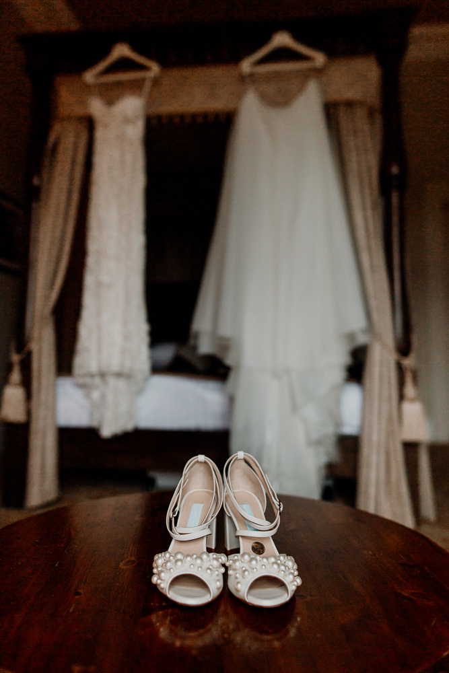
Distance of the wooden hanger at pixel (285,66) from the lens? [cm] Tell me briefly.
Roughly 236 centimetres.
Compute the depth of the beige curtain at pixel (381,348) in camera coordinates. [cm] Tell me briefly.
Maybe 223 centimetres.
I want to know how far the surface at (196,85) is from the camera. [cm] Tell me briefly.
251 centimetres.
